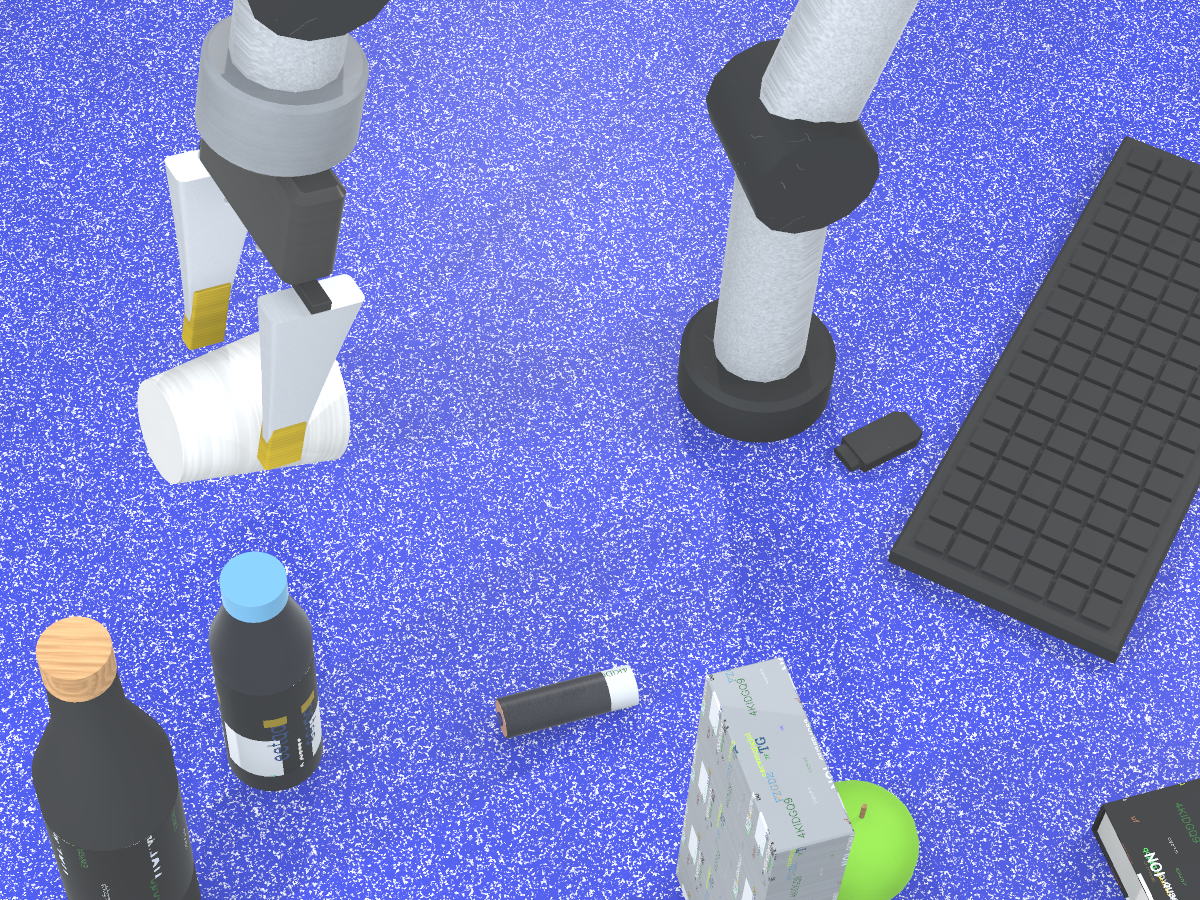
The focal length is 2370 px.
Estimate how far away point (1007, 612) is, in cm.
124.9
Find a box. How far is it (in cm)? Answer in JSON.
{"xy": [760, 796], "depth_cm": 97.1}
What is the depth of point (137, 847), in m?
1.026
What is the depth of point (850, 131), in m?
1.144
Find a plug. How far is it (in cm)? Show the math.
Location: (878, 442)
Opposite edges: (841, 460), (915, 423)
Apparent span = √((915 - 841)² + (460 - 423)²) = 83 px
Real span ≈ 4.8 cm
Distance from the camera = focal length · real span / apparent span = 2370 · 4.8 / 83 = 137.1 cm
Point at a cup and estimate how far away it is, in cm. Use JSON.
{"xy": [225, 416], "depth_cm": 117.9}
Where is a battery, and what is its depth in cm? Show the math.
Location: (567, 701)
Opposite edges: (498, 719), (636, 683)
Apparent span = √((636 - 498)² + (719 - 683)²) = 143 px
Real span ≈ 7.2 cm
Distance from the camera = focal length · real span / apparent span = 2370 · 7.2 / 143 = 119.3 cm
